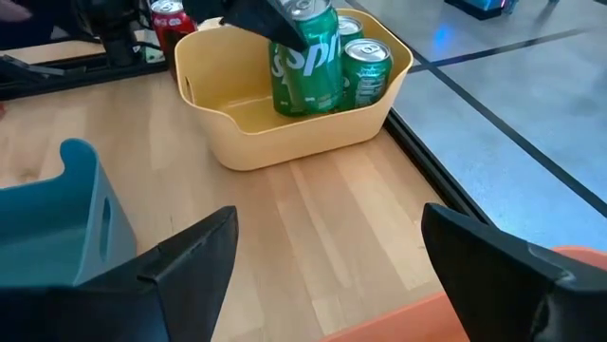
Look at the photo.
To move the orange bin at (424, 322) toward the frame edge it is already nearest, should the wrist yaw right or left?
Left.
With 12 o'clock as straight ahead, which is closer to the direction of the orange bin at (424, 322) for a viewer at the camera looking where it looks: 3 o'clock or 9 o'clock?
3 o'clock.
